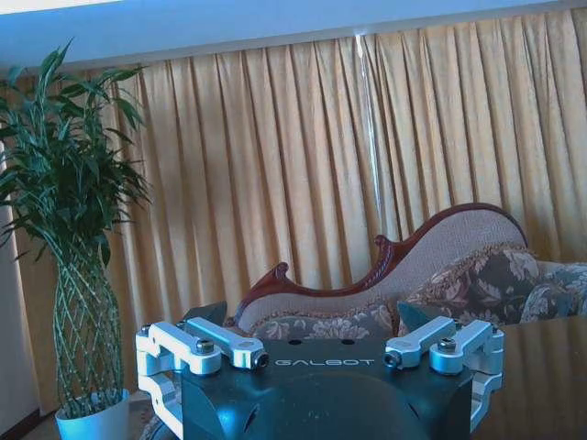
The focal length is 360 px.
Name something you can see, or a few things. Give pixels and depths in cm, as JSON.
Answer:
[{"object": "sofa", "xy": [431, 284], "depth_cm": 176.6}]

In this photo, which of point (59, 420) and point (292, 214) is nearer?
point (59, 420)

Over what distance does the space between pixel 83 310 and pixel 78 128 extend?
3.206 ft

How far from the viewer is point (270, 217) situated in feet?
8.298

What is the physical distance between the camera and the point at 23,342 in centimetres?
241.8

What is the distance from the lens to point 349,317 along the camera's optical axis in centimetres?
176.1

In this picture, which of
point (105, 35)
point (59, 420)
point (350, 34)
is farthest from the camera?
point (350, 34)

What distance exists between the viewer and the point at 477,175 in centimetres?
258.5

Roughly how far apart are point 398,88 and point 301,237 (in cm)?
127.5

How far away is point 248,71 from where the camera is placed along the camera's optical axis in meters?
2.529

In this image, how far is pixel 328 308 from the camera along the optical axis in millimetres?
1867

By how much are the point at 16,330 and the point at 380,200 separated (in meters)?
2.597

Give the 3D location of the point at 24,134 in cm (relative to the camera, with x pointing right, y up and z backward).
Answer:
(-126.0, 42.1, -167.0)

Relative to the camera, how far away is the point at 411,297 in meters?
1.784

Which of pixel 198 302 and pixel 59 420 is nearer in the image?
pixel 59 420

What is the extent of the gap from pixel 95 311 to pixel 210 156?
4.042ft

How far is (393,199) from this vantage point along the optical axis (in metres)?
2.540

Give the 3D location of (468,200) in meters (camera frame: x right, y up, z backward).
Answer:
(1.225, 0.172, -2.541)
